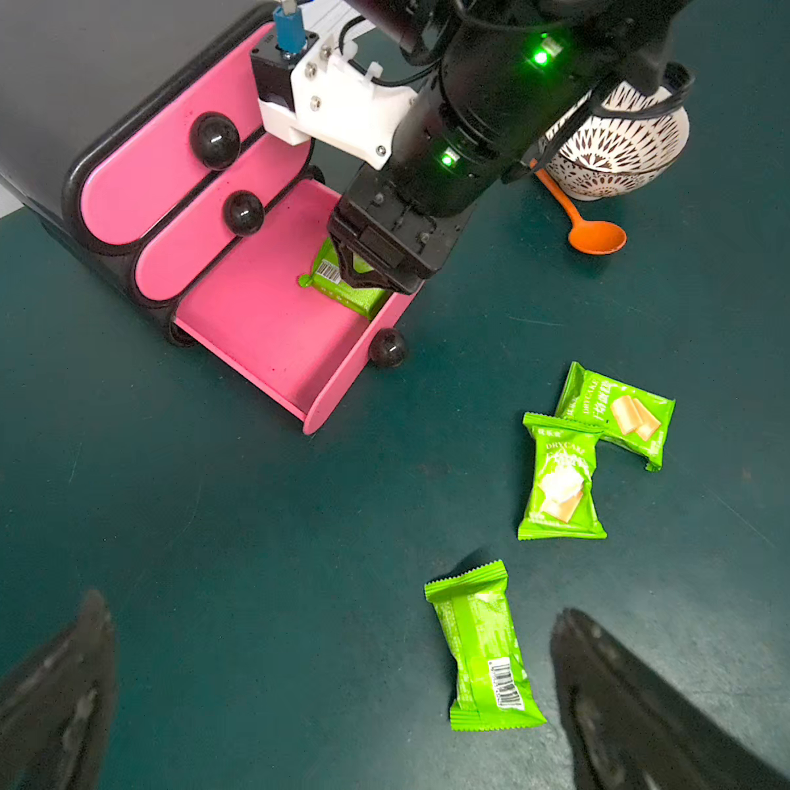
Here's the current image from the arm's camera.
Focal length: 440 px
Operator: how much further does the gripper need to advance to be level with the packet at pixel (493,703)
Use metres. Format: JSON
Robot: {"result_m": 0.086}
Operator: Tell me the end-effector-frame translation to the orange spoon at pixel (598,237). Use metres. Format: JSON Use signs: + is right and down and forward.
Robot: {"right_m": 0.224, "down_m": -0.023, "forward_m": 0.328}
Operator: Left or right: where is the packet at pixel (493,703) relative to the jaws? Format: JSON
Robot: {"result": "right"}
